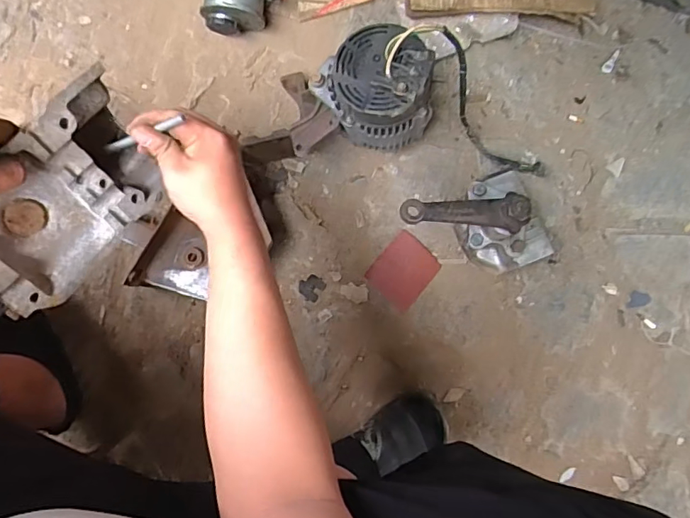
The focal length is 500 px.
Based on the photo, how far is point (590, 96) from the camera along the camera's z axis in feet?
2.668

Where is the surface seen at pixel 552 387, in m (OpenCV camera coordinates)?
(0.323, 0.200, 0.774)

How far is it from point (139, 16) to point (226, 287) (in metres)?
0.534

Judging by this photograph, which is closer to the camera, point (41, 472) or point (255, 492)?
point (255, 492)

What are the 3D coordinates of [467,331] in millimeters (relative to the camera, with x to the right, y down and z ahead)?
(192, 114, 777)

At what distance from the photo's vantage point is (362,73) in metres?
0.627

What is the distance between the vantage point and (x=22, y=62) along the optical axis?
727 mm

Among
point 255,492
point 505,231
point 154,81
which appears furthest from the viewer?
point 154,81

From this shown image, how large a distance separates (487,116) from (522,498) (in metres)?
0.602

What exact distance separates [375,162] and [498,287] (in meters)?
0.279

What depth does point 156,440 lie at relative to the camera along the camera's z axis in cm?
70.5

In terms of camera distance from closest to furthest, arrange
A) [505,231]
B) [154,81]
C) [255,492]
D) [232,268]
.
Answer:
[255,492] → [232,268] → [505,231] → [154,81]

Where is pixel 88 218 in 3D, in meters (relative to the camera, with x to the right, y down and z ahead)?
(-0.261, -0.042, 0.506)

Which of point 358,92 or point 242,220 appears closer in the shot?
point 242,220

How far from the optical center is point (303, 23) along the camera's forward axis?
78.0 cm

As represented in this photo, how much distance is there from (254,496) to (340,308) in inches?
15.42

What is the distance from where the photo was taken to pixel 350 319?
750mm

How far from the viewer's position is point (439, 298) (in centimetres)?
78.2

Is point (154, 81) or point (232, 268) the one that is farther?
point (154, 81)

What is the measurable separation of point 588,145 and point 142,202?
692 millimetres

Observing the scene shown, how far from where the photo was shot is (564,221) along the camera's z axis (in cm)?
80.2

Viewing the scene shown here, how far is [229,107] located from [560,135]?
0.531 meters

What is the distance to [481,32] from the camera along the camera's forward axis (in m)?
0.758
